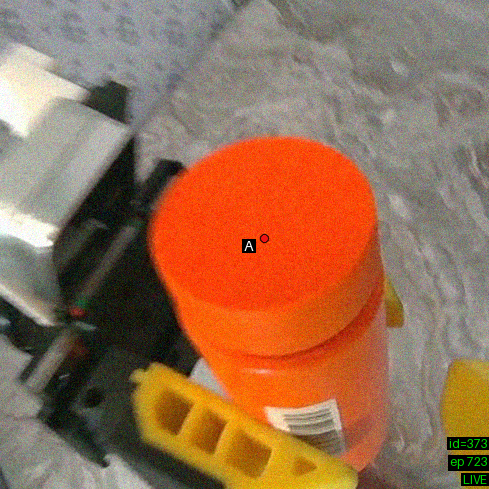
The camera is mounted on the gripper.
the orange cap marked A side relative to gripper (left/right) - Right
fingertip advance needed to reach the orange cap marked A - 1.2 inches
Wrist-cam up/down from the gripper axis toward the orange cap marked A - Up
